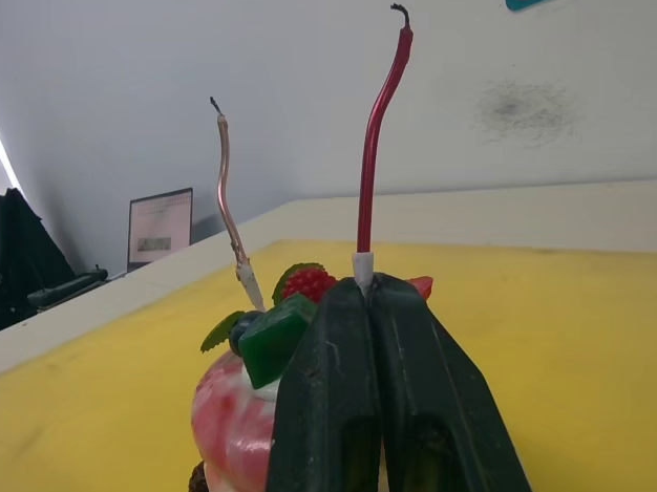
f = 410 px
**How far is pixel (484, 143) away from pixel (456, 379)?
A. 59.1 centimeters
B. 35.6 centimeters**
A.

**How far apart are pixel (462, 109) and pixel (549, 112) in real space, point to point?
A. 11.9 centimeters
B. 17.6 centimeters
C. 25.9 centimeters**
A.

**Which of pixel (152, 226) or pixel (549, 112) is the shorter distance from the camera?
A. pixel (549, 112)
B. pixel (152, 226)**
A.

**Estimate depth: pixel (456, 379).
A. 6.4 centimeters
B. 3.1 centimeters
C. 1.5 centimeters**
A.

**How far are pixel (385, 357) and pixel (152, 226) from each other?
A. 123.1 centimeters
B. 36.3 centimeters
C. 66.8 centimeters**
A.

